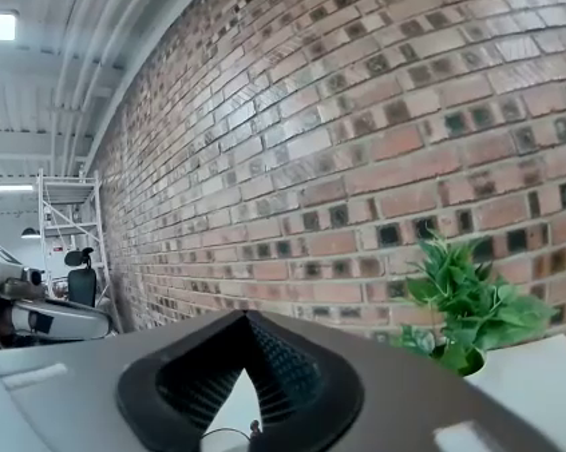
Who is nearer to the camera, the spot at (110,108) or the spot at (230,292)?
spot at (230,292)
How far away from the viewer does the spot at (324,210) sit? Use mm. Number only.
486
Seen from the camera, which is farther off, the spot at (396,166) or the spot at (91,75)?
spot at (91,75)
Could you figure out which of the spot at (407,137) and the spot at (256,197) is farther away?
spot at (256,197)
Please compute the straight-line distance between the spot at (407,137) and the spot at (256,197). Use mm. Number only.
408
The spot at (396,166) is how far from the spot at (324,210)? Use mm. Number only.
186
